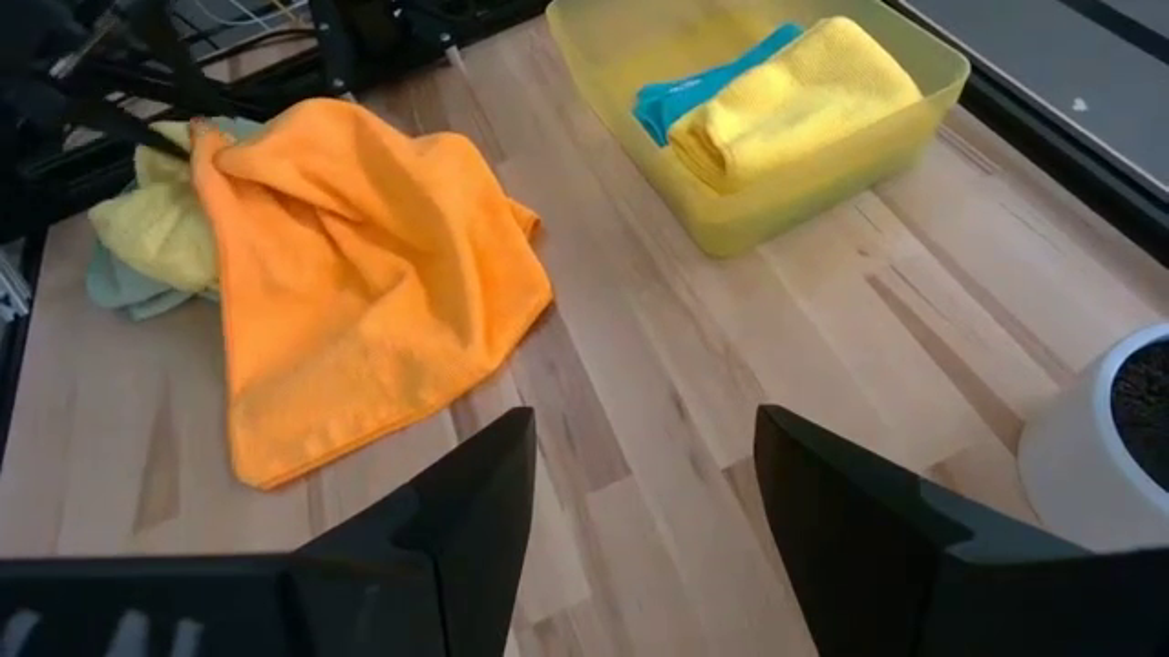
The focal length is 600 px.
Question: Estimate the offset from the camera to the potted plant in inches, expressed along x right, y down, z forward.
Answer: (7.8, 1.8, 9.2)

